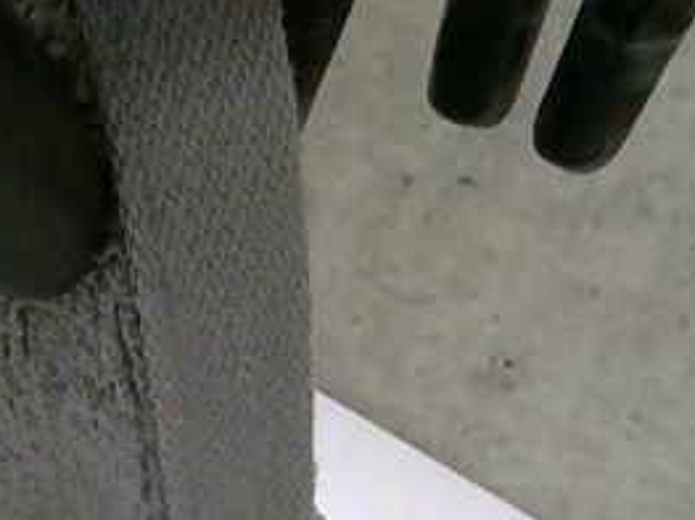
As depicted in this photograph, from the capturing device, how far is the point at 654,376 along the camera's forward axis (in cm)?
64.1

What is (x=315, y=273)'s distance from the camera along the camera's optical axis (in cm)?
72.7

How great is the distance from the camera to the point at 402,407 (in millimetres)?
698

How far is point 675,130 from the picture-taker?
644mm

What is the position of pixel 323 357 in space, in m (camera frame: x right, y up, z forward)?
(-0.017, -0.068, 0.724)

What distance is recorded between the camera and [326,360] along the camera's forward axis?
0.723 meters

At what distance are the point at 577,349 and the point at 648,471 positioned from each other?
83mm

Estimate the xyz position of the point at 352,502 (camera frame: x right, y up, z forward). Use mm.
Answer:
(3, -132, 564)

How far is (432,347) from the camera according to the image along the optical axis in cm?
69.3

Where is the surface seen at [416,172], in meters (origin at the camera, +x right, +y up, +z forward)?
(0.042, 0.055, 0.702)

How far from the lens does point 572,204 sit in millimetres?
664

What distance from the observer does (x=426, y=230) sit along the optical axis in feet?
2.288

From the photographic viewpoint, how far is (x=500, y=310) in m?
0.677
